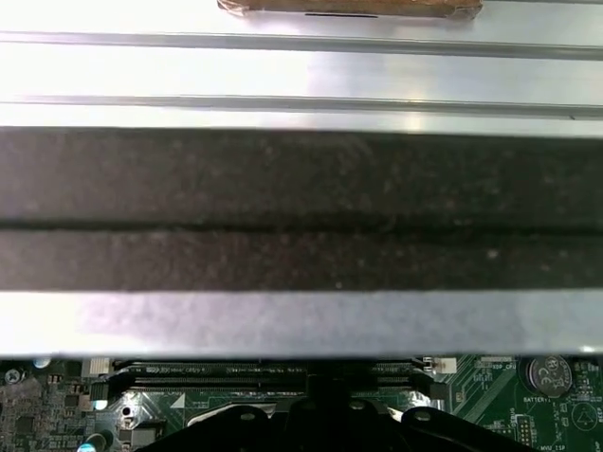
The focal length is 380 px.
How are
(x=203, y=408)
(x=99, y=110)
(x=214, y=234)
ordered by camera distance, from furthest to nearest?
(x=99, y=110) → (x=203, y=408) → (x=214, y=234)

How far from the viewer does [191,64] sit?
0.219m

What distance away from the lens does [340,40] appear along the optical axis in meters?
0.225

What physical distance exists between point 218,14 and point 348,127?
0.337 feet

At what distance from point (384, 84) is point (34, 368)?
0.760 ft

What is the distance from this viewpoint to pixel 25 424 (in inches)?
6.31

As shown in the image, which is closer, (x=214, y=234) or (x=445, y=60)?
(x=214, y=234)

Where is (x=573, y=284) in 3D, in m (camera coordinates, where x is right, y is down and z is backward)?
(0.023, 0.005, -0.031)

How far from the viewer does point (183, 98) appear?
21.6 cm

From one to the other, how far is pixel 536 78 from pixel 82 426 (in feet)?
1.008

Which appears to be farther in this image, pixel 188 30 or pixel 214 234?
pixel 188 30

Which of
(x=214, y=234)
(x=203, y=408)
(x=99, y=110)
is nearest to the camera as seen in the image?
(x=214, y=234)

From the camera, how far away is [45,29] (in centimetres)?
21.7

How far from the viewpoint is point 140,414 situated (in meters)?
0.164

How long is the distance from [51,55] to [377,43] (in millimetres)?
191

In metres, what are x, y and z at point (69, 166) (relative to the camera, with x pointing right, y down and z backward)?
(-0.018, -0.005, -0.029)

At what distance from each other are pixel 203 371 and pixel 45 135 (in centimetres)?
15.8

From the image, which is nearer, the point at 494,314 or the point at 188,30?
the point at 494,314

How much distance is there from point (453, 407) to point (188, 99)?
0.695 feet

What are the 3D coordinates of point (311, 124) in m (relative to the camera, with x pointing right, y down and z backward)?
(0.006, -0.059, -0.219)

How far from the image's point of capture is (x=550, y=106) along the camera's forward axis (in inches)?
8.95

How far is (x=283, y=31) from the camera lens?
8.81 inches

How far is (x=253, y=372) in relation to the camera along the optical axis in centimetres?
16.8
